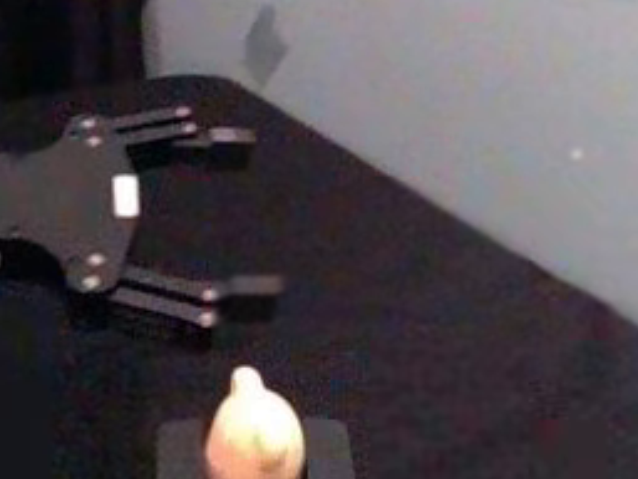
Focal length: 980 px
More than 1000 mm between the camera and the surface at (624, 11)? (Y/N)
N.
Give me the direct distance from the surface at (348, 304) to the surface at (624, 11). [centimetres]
Approx. 21.2 cm.
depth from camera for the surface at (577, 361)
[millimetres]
Approx. 517 mm.
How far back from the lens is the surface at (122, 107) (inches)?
Approx. 31.6 in.
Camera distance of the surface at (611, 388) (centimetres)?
Approx. 50.0 cm.
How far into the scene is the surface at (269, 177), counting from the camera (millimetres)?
Approx. 695 mm.
